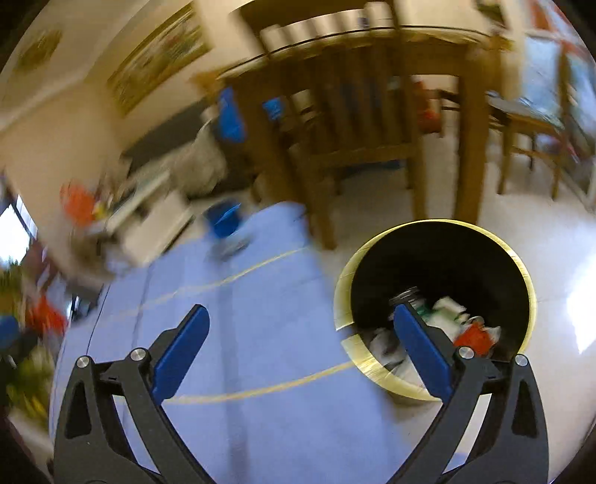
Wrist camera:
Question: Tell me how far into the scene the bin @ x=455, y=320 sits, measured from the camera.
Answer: Depth: 27.9 cm.

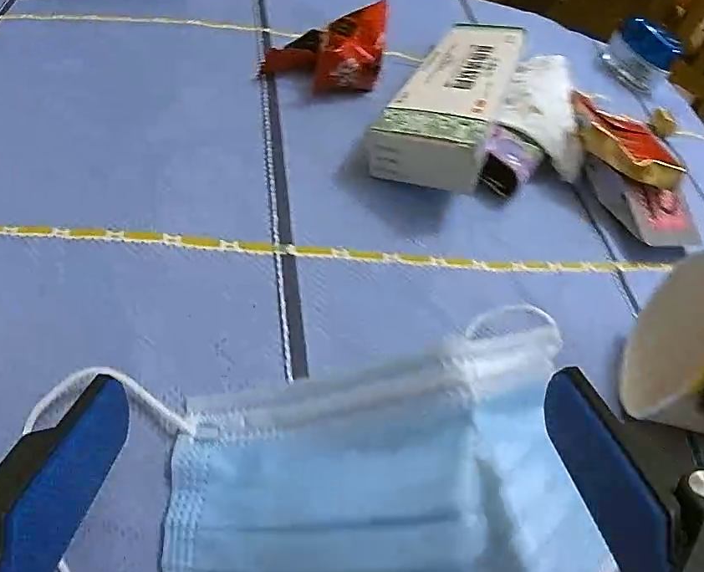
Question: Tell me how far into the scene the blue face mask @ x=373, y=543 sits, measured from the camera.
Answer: Depth: 12.5 cm.

